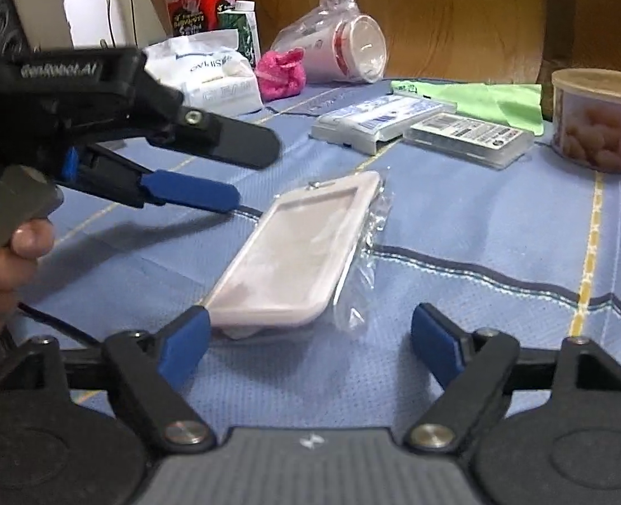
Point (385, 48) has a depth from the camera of 20.1 inches.
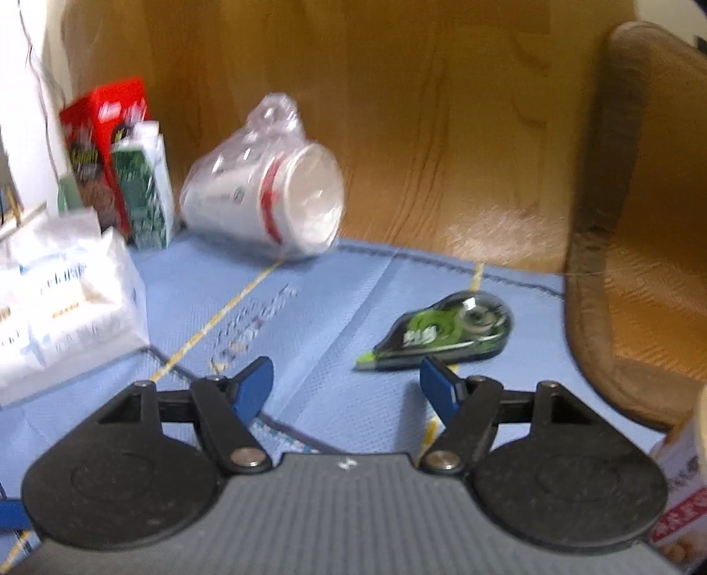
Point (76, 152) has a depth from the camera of 10.3 inches.
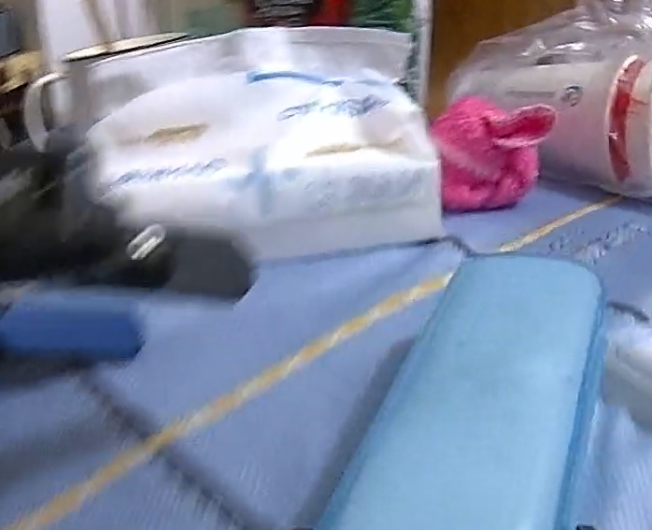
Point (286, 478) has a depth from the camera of 7.4 inches.
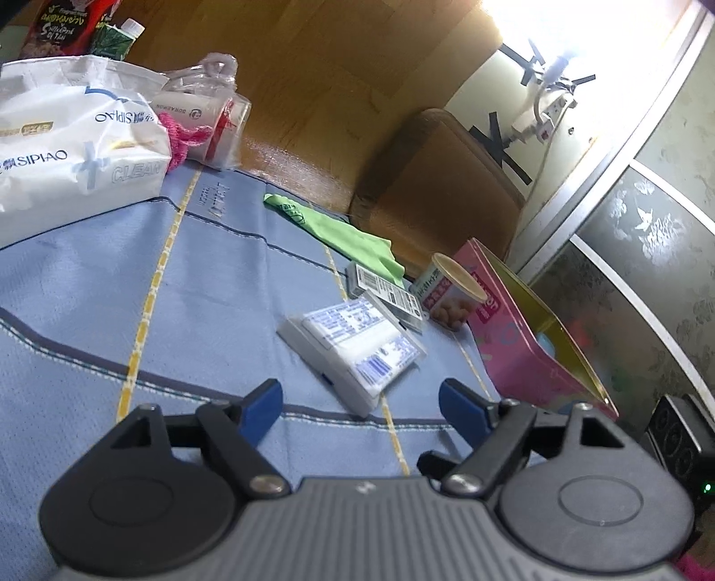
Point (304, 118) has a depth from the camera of 16.8 inches.
